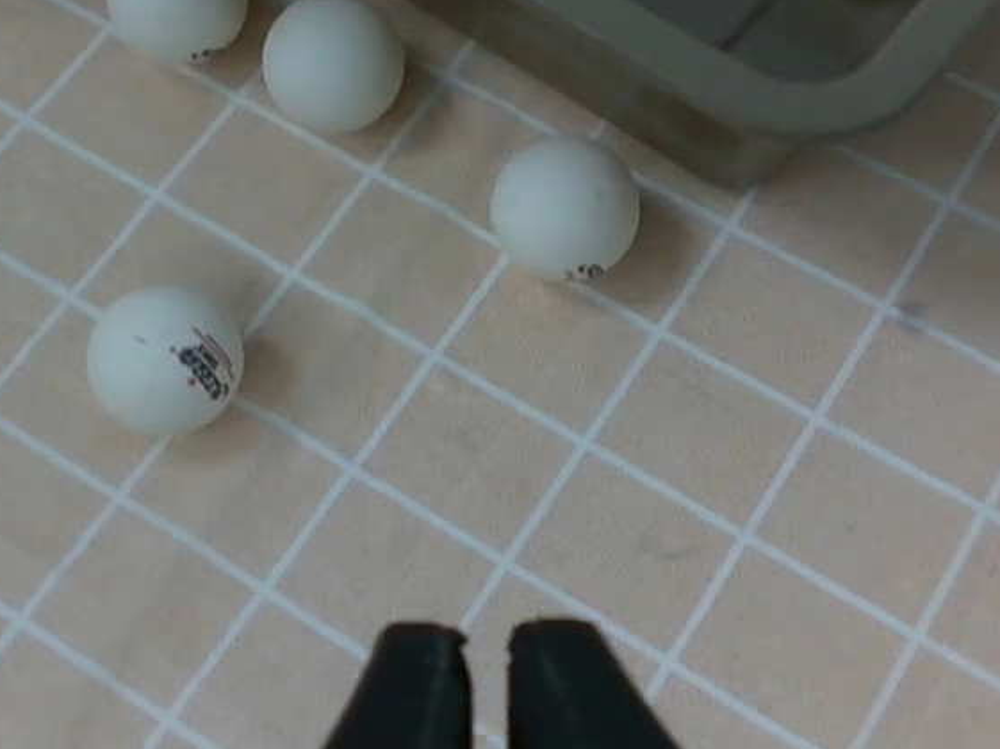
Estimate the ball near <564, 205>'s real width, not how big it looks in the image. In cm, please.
Something like 3.9 centimeters.
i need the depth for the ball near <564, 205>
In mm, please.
About 422 millimeters.
